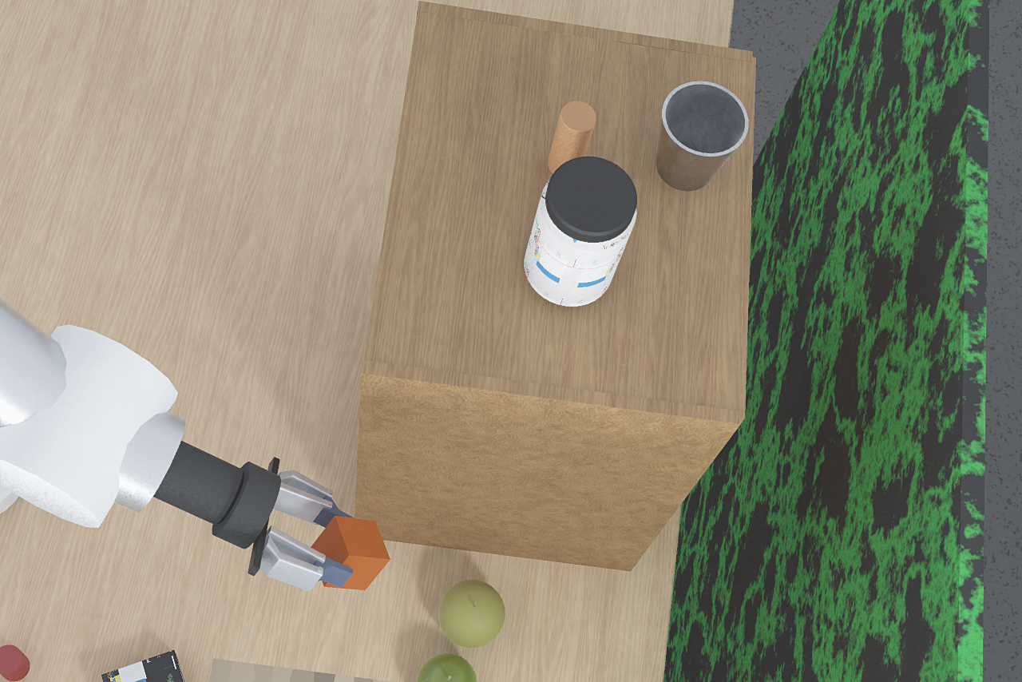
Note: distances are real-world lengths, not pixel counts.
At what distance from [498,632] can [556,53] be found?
23.82 inches

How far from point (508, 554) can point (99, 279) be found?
22.42 inches

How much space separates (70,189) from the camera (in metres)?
1.690

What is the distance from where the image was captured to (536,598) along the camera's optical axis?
1.555 metres

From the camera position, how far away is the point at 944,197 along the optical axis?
1348 millimetres

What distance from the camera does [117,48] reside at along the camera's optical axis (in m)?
1.776

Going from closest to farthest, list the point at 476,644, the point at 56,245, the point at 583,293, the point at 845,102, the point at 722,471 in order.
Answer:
1. the point at 583,293
2. the point at 476,644
3. the point at 56,245
4. the point at 845,102
5. the point at 722,471

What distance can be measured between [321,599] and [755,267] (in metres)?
0.936

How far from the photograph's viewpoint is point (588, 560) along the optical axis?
155.5cm

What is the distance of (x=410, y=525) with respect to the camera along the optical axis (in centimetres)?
150.0

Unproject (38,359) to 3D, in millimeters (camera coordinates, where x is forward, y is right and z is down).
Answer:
(1040, -345, 14)

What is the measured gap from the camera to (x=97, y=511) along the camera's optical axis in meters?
1.055

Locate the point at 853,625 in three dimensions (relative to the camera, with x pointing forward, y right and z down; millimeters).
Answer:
(1382, 333, 276)

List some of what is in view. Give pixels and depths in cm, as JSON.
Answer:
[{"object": "cup", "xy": [699, 129], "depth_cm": 124.0}, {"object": "cylinder", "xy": [572, 133], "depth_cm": 116.5}]

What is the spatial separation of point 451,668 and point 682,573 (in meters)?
0.895

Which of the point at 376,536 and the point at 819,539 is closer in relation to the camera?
the point at 376,536

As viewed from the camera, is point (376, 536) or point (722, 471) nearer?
point (376, 536)

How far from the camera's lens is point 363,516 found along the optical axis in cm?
148.8
